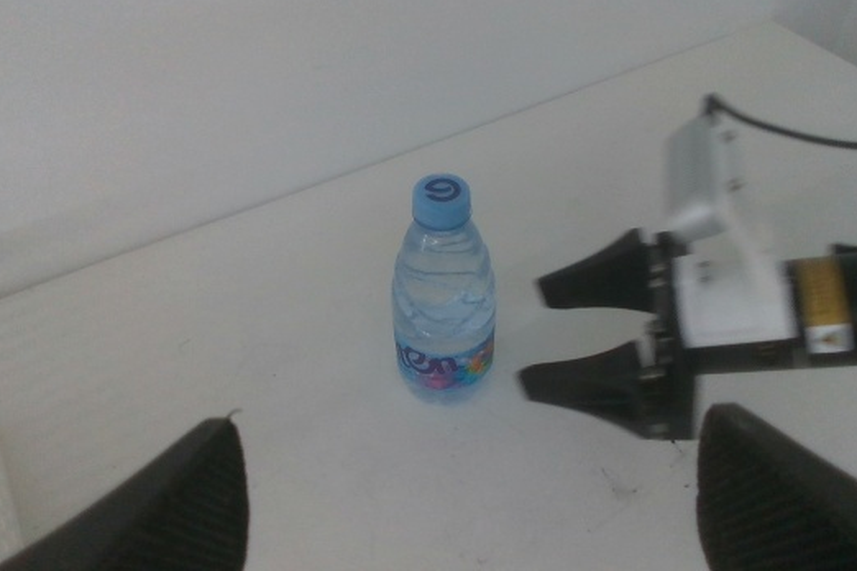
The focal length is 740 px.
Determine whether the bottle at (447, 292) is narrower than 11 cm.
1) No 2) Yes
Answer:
2
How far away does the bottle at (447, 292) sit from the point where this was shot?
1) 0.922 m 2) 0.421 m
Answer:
2
